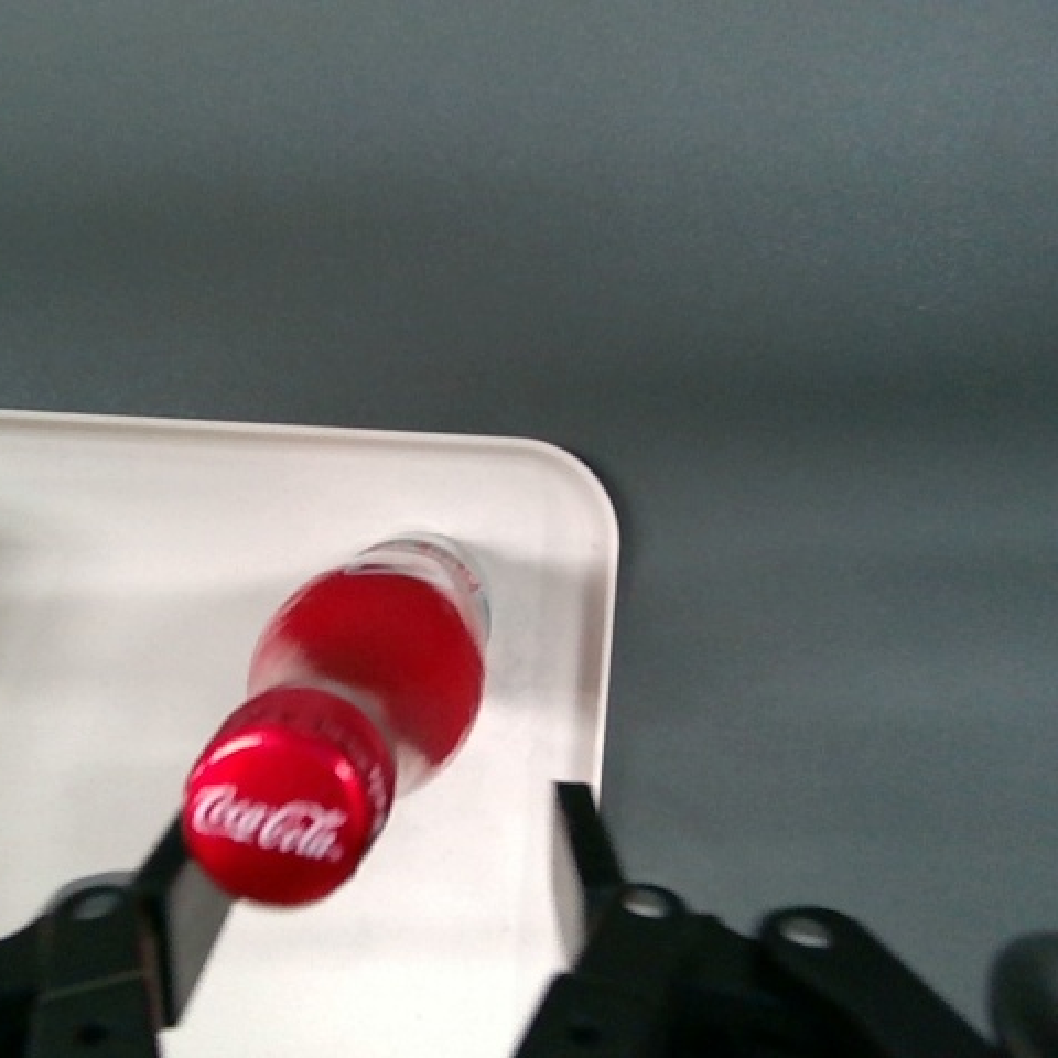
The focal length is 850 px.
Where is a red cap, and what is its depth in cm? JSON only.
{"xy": [289, 783], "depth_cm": 11.1}
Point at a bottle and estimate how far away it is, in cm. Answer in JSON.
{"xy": [369, 662], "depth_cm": 15.1}
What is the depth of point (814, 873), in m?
0.291
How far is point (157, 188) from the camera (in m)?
0.293
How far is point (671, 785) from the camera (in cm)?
29.2
